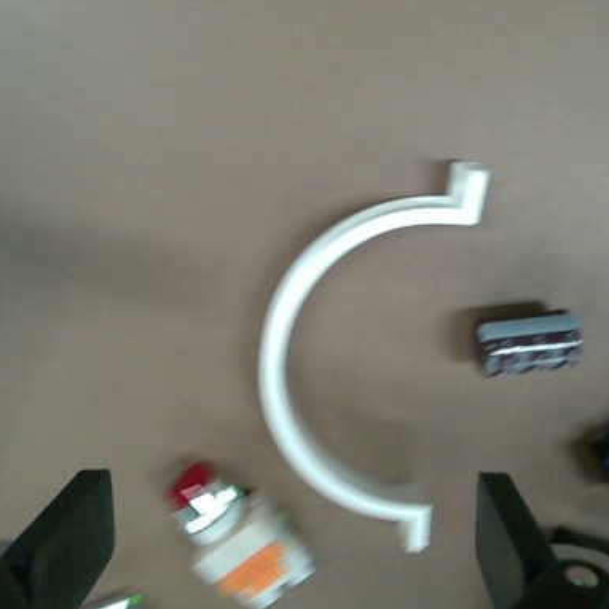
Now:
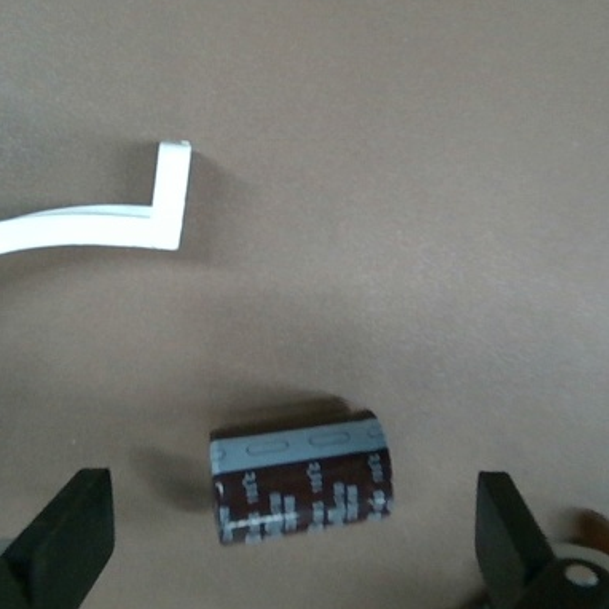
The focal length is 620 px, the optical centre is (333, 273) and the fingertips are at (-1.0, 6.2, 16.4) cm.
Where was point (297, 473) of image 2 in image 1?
[529, 340]
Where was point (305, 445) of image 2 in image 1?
[533, 326]
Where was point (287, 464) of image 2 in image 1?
[524, 336]
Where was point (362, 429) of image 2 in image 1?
[563, 318]
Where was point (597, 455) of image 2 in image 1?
out of view
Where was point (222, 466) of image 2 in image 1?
[490, 336]
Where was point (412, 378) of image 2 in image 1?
[584, 291]
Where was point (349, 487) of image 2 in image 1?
[556, 348]
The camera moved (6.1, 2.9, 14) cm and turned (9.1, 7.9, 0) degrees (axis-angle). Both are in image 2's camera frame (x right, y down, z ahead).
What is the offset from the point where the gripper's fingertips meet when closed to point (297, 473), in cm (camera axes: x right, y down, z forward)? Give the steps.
In image 1: (529, 340)
Lens distortion: small
Corrected for the turn = (529, 340) rotated by (-9.1, -7.9, 0) degrees = (443, 438)
Disparity in x = 443 - 297 = 146 px
Pixels from centre = 443 - 333 = 110 px
Depth = (focal length × move right - pixels from centre × move ahead) / disparity = (620 × 6.1 - 110 × 14) / 146 = (3782 - 1540) / 146 = 2242 / 146 = 15.4 cm
Right of the camera = (x - centre x) × depth / focal length = (297 - 333) × 15.4 / 620 = -0.9 cm
Down from the camera = (y - centre y) × depth / focal length = (473 - 273) × 15.4 / 620 = 5.0 cm
Offset = (right, down, depth) - fingertips = (-0.9, 5.0, 15.4) - (-1.0, 6.2, 16.4) = (0.1, -1.2, -1.0) cm
Would the fingertips close on that exact spot? maybe
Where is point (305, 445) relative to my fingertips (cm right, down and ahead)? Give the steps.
In image 1: (533, 326)
Lens distortion: small
Corrected for the turn = (533, 326) rotated by (-9.1, -7.9, 0) degrees = (446, 424)
Disparity in x = 446 - 305 = 141 px
Pixels from centre = 446 - 333 = 113 px
Depth = (focal length × move right - pixels from centre × move ahead) / disparity = (620 × 6.1 - 113 × 14) / 141 = (3782 - 1582) / 141 = 2200 / 141 = 15.6 cm
Right of the camera = (x - centre x) × depth / focal length = (305 - 333) × 15.6 / 620 = -0.7 cm
Down from the camera = (y - centre y) × depth / focal length = (445 - 273) × 15.6 / 620 = 4.3 cm
Offset = (right, down, depth) - fingertips = (-0.7, 4.3, 15.6) - (-1.0, 6.2, 16.4) = (0.3, -1.9, -0.8) cm
Would the fingertips close on that exact spot? no
